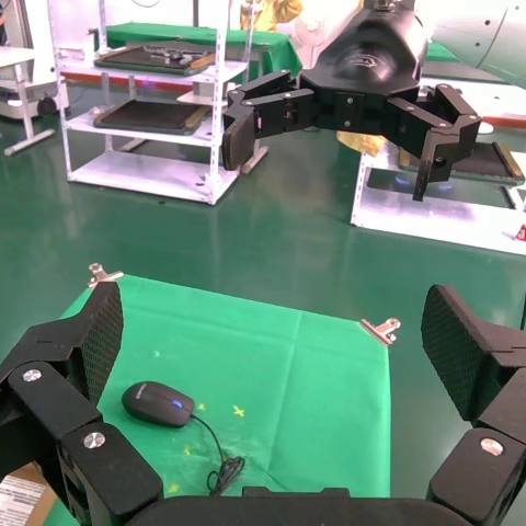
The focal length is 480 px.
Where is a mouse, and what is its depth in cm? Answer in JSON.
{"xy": [157, 404], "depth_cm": 66.3}
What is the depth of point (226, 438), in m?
0.661
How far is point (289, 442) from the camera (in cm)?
66.4
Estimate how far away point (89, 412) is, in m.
0.092
